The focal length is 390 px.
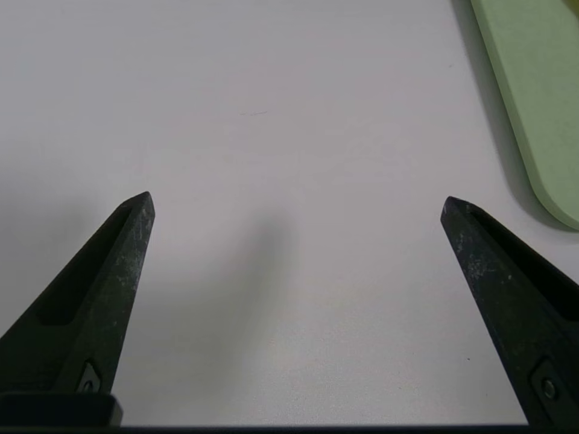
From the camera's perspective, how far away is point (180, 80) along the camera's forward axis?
0.738 ft

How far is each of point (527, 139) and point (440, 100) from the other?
0.174 ft

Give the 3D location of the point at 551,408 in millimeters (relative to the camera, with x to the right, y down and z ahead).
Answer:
(52, 38, 80)

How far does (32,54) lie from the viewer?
218 millimetres

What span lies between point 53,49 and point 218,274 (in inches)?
6.54

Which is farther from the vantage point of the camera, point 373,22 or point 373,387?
point 373,22

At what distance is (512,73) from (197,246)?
22.3 centimetres

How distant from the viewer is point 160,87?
222mm

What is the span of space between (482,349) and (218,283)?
13.8 cm

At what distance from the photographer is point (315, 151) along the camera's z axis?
0.223 m

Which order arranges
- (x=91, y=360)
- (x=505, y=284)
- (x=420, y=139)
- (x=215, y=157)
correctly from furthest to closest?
(x=420, y=139), (x=215, y=157), (x=505, y=284), (x=91, y=360)

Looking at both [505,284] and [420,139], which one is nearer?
[505,284]

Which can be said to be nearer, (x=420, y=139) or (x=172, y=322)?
(x=172, y=322)

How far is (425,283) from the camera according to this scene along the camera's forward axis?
0.682 ft

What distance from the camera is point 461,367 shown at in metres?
0.197

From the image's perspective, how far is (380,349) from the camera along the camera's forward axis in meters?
0.195

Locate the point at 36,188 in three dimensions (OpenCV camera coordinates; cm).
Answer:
(-13.3, -1.5, 19.5)

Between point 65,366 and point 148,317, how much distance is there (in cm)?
12.6

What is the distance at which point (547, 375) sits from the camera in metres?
0.081

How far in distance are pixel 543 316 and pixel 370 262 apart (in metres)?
0.127

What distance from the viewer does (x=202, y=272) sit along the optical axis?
194 mm

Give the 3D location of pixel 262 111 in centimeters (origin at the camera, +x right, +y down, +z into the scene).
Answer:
(-1.6, -6.1, 22.6)

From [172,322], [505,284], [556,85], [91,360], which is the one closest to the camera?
[91,360]
